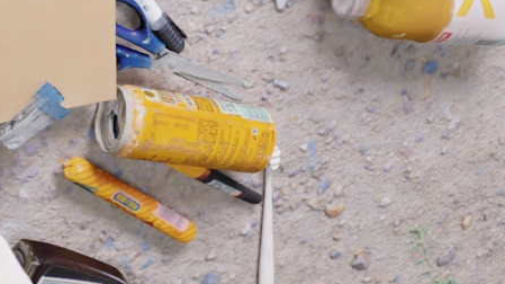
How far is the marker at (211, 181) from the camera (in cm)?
90.6
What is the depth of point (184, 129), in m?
0.818
